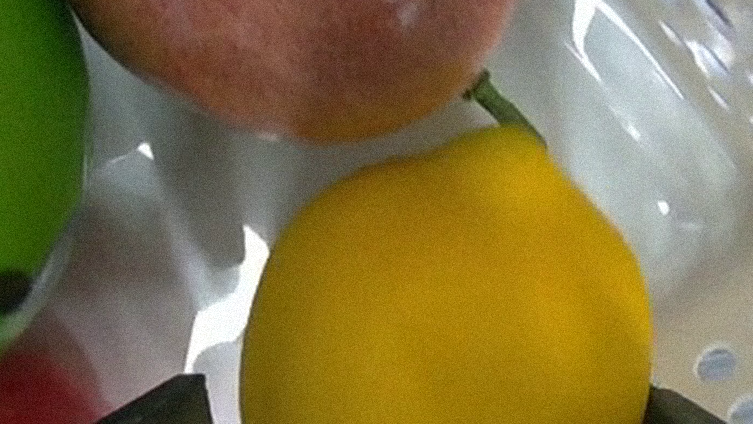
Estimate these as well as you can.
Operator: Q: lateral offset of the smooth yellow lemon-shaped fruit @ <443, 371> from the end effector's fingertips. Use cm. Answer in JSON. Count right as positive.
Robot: {"right_cm": 0.4}
